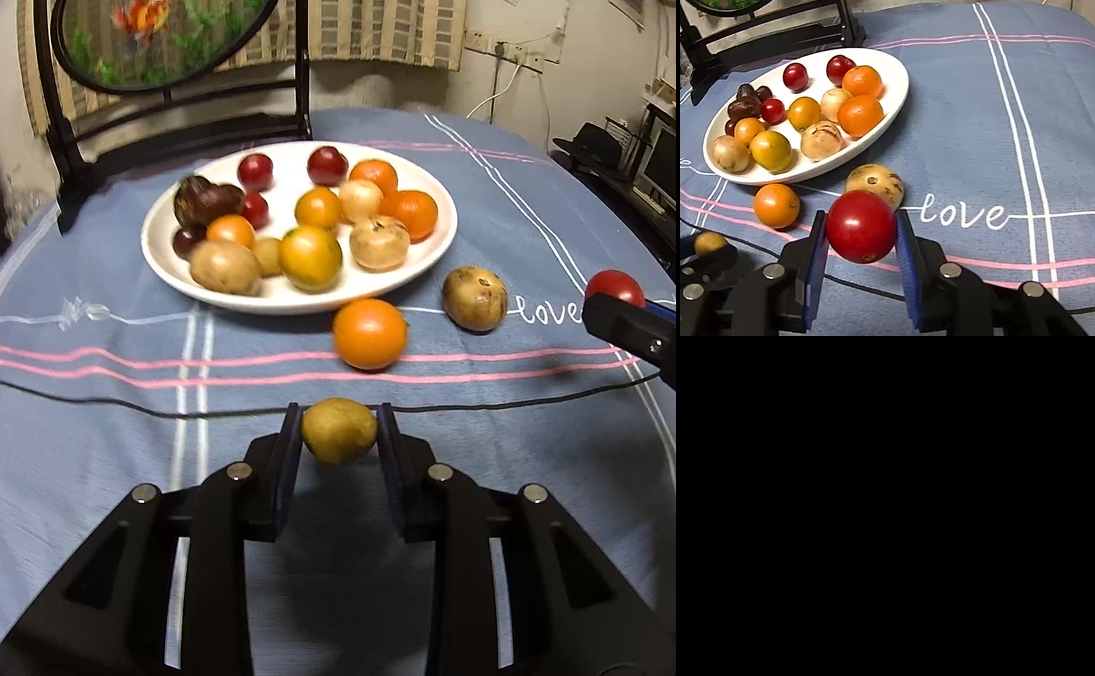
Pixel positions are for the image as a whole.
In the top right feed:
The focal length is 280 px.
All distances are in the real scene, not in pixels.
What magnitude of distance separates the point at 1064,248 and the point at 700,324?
0.659 ft

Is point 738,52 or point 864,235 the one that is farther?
point 738,52

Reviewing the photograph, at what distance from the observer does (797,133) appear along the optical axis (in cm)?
30.0

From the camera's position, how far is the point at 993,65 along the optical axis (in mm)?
308

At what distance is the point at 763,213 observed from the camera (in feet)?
0.67

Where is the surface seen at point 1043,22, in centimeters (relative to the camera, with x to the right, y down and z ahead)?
(27.0, -23.7, 36.6)

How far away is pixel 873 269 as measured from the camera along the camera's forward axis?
185 mm

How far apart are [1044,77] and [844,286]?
0.30m

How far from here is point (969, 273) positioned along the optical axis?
0.08 metres

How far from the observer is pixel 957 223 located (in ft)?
0.64

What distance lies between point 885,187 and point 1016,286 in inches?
4.59

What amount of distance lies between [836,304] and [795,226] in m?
0.08

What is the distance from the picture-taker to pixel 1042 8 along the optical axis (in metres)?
0.42

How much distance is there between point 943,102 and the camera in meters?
0.29

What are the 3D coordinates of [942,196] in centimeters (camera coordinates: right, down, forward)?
(4.3, 2.2, 21.3)

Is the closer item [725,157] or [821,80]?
[725,157]

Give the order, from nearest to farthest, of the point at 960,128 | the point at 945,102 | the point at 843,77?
1. the point at 960,128
2. the point at 945,102
3. the point at 843,77

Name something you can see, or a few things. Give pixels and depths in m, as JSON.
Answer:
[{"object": "red tomato", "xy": [861, 226], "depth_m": 0.103}, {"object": "plate", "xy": [899, 95], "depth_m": 0.269}, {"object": "blue tablecloth", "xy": [1070, 134], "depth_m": 0.215}]
